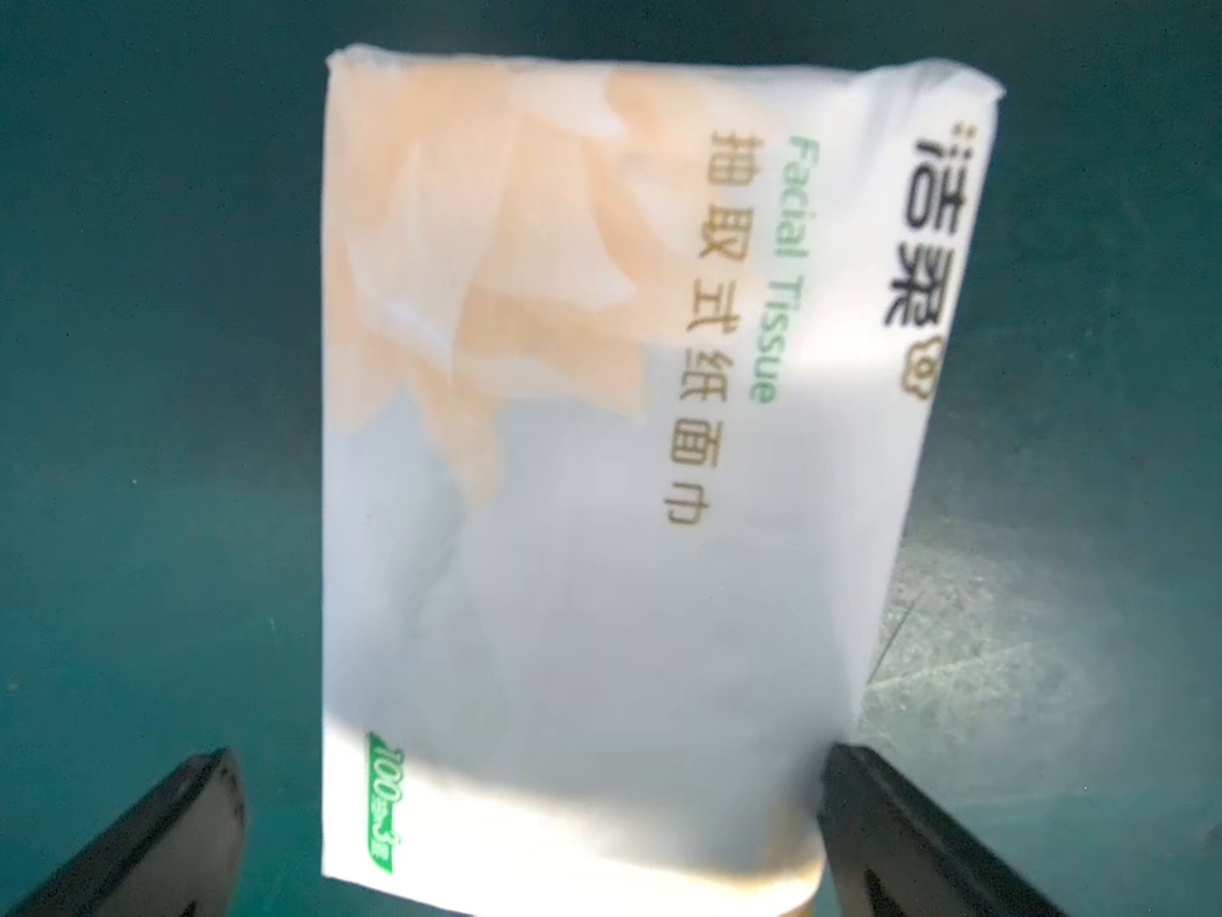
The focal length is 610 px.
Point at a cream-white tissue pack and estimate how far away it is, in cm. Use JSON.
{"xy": [644, 263], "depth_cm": 7.6}
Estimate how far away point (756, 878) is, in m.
0.093
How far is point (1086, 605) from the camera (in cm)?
12.5
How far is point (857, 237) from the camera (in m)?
0.071
